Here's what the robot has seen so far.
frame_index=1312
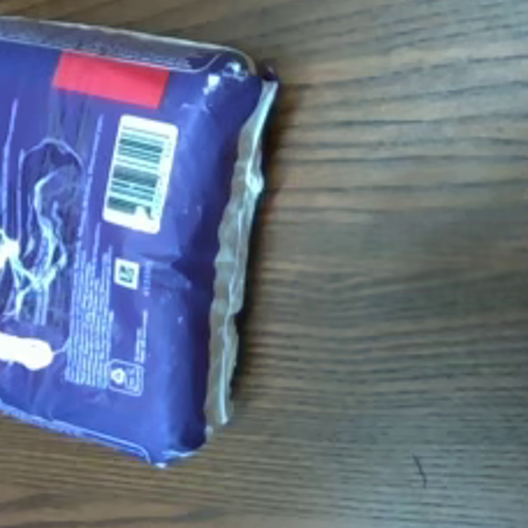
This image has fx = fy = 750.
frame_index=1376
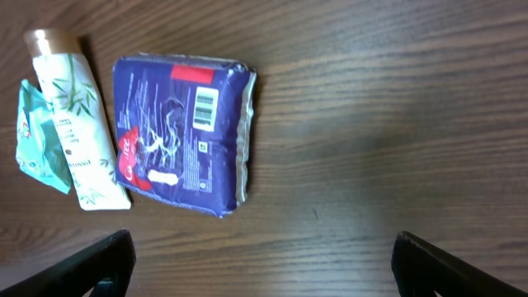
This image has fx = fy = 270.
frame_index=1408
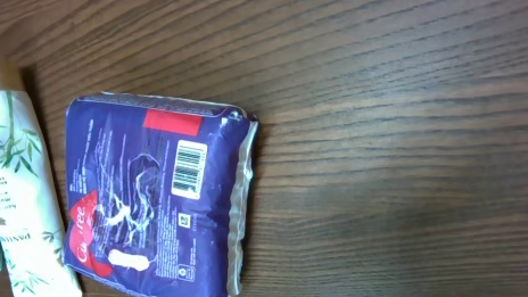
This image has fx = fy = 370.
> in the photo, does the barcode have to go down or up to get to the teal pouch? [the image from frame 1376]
Down.
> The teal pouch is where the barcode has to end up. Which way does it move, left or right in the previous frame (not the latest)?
Left.
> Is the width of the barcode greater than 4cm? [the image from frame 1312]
No.
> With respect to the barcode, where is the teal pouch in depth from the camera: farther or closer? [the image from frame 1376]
Farther.
